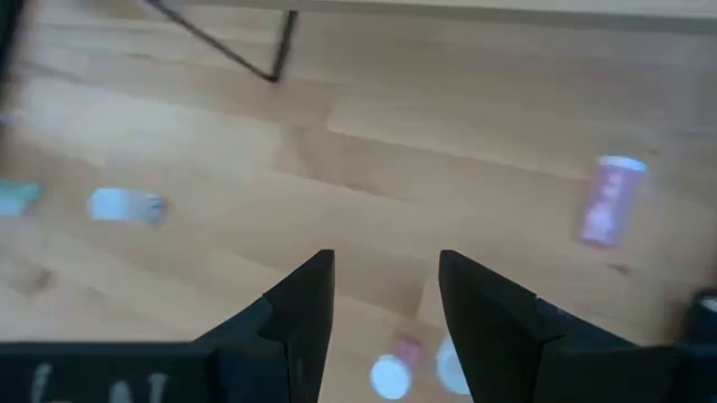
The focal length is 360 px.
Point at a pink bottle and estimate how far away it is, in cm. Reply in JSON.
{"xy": [607, 202], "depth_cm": 25.8}
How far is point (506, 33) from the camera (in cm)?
29.2
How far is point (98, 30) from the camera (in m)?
0.473
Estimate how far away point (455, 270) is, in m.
0.095
